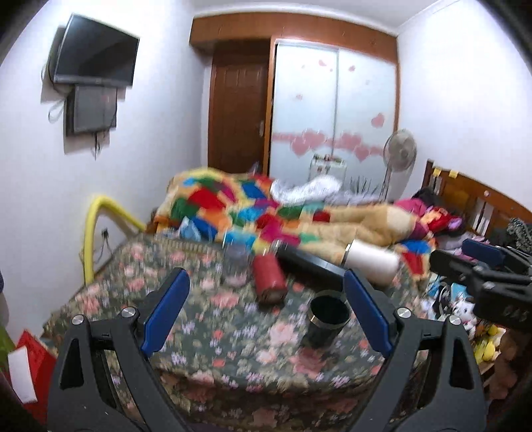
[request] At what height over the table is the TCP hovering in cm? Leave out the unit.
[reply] 24.5
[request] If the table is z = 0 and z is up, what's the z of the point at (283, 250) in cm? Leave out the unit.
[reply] 5.9
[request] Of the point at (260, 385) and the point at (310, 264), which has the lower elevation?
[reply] point at (260, 385)
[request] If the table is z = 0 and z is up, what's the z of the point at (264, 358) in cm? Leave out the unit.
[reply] 0.0
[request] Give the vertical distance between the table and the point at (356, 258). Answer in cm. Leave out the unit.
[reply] 6.5
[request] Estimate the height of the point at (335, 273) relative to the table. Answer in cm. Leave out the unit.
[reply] 5.6
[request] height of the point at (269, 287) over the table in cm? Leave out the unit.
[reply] 5.3
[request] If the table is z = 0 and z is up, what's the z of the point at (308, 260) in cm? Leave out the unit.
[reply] 5.8
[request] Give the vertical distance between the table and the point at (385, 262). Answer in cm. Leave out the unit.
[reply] 7.2
